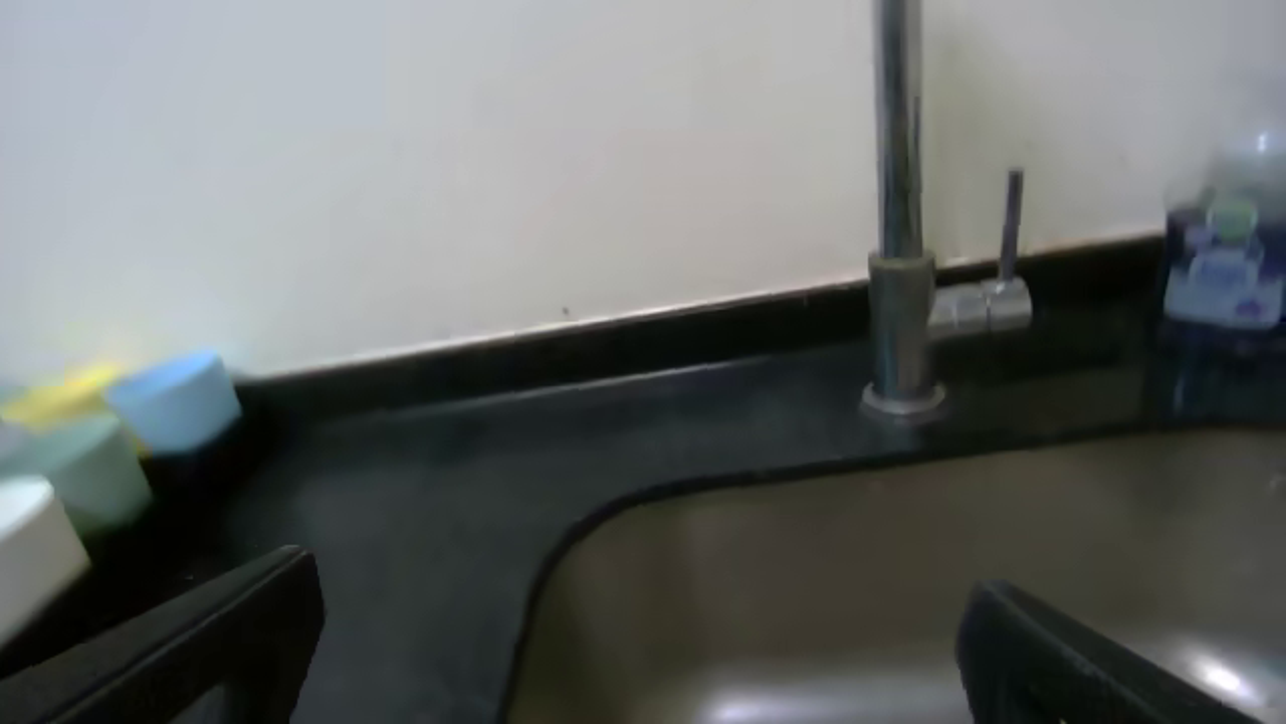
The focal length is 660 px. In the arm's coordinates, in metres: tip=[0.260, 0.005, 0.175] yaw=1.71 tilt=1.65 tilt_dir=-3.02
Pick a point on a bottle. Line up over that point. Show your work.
Bottle: pixel (1226, 264)
Where the gripper would land: below the image
Error right in the image ≈ 0.257 m
Error up in the image ≈ 0.261 m
Image right, in the arm's axes = (cos(yaw), sin(yaw)) = (cos(1.71), sin(1.71)) = (-0.139, 0.990)
Image up, in the arm's axes = (-sin(yaw), cos(yaw)) = (-0.990, -0.139)
Move = error right × image right + error up × image up = 0.257 × (-0.139, 0.990) + 0.261 × (-0.990, -0.139) = (-0.294, 0.218) m
Goal = tip + move = (0.260, 0.005) + (-0.294, 0.218) = (-0.034, 0.223) m
Distance to move = √((-0.294)² + 0.218²) = 0.366 m
Lined up before the move (within 0.02 m)? 0.366 ≥ 0.02, so no
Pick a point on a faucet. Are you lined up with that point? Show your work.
Faucet: pixel (899, 224)
Where the gripper would land: below the image
Error right in the image ≈ 0.098 m
Error up in the image ≈ 0.251 m
Image right, in the arm's axes = (cos(yaw), sin(yaw)) = (cos(1.71), sin(1.71)) = (-0.139, 0.990)
Image up, in the arm's axes = (-sin(yaw), cos(yaw)) = (-0.990, -0.139)
Move = error right × image right + error up × image up = 0.098 × (-0.139, 0.990) + 0.251 × (-0.990, -0.139) = (-0.262, 0.062) m
Goal = tip + move = (0.260, 0.005) + (-0.262, 0.062) = (-0.002, 0.067) m
Distance to move = √((-0.262)² + 0.062²) = 0.269 m
Lined up (within 0.02 m)? 0.269 ≥ 0.02, so no
